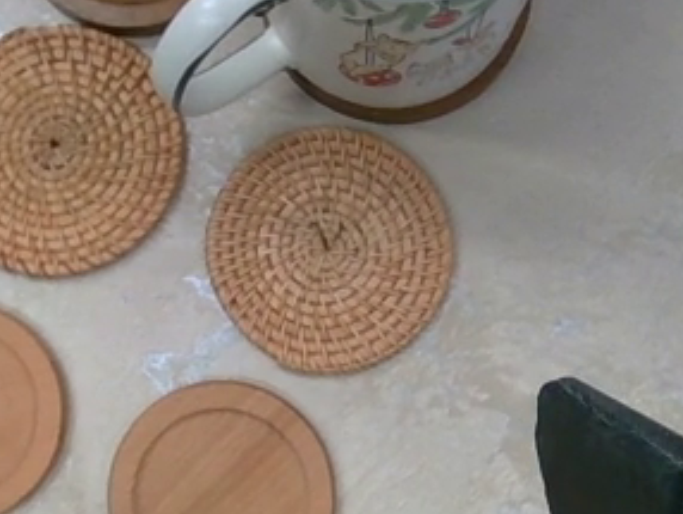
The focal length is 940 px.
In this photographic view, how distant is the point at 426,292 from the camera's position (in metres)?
0.376

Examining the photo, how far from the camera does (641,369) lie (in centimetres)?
37.7

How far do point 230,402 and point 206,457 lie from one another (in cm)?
2.4

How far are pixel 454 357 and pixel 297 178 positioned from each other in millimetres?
96

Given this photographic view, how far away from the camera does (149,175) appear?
382mm

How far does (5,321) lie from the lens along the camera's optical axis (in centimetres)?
37.3

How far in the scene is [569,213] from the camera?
0.386 meters

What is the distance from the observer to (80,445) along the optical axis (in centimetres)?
37.1

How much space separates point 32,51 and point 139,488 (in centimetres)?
18.8

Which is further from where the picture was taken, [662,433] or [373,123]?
[373,123]

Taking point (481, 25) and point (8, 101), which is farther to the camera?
point (8, 101)

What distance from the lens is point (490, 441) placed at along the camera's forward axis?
0.373 meters

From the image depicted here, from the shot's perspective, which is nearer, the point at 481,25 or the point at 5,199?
the point at 481,25

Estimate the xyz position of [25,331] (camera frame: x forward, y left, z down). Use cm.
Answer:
(37.2, 12.9, 3.0)

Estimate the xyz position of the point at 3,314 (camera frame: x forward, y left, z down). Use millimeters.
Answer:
(373, 138, 23)

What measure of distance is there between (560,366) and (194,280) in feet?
0.492

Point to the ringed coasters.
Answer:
(220, 493)

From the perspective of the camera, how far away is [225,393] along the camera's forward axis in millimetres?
370
